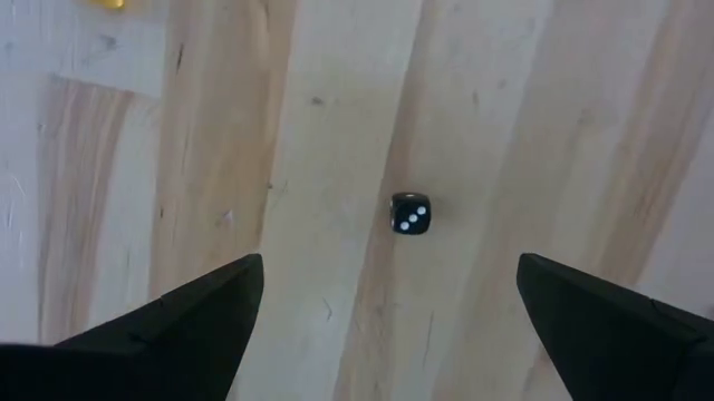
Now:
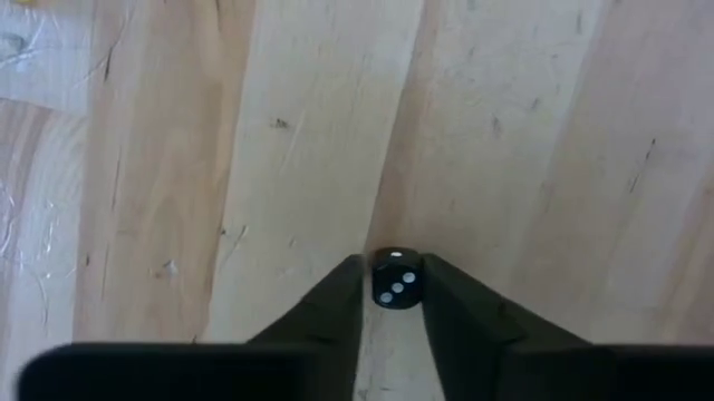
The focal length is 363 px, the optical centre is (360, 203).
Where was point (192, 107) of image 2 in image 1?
[247, 89]
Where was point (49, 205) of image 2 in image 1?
[131, 170]
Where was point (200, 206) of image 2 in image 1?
[253, 167]
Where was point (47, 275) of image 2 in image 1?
[129, 226]
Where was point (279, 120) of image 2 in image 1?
[315, 99]
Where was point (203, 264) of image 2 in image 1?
[255, 213]
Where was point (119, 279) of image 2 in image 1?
[187, 227]
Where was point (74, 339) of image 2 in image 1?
[149, 281]
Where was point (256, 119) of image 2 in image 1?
[296, 98]
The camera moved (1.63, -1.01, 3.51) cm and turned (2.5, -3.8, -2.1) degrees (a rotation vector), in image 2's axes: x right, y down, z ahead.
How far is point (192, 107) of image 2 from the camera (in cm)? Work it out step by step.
In image 1: (247, 89)
Lens distortion: small
Corrected for the turn = (247, 89) rotated by (-2.5, 3.8, 2.1) degrees = (278, 105)
Parallax in x = 278 - 192 = 86 px
Pixels from centre = 278 - 360 = -82 px
Depth = (focal length * move right - pixels from centre * move ahead) / parallax = (363 * 1.63 - (-82) * 3.51) / 86 = (591.69 - (-287.82)) / 86 = 879.51 / 86 = 10.2 cm
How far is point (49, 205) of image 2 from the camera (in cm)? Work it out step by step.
In image 1: (131, 170)
Lens distortion: small
Corrected for the turn = (131, 170) rotated by (-2.5, 3.8, 2.1) degrees = (165, 179)
Parallax in x = 165 - 49 = 116 px
Pixels from centre = 165 - 360 = -195 px
Depth = (focal length * move right - pixels from centre * move ahead) / parallax = (363 * 1.63 - (-195) * 3.51) / 116 = (591.69 - (-684.45)) / 116 = 1276.14 / 116 = 11.0 cm
